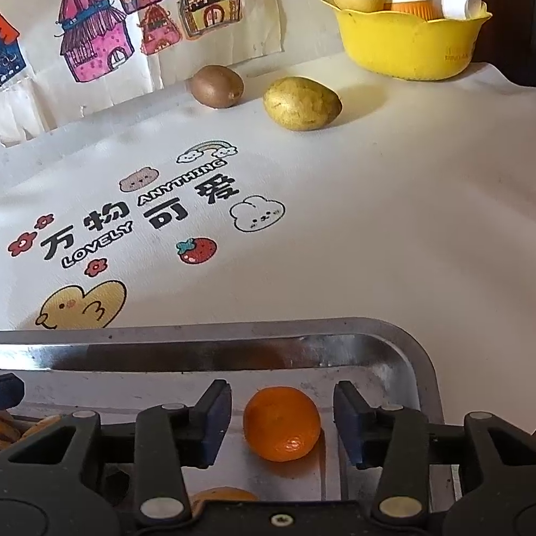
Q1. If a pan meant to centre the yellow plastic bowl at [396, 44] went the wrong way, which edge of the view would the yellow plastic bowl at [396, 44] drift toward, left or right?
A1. right

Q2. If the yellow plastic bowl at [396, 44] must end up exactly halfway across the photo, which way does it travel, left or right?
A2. left

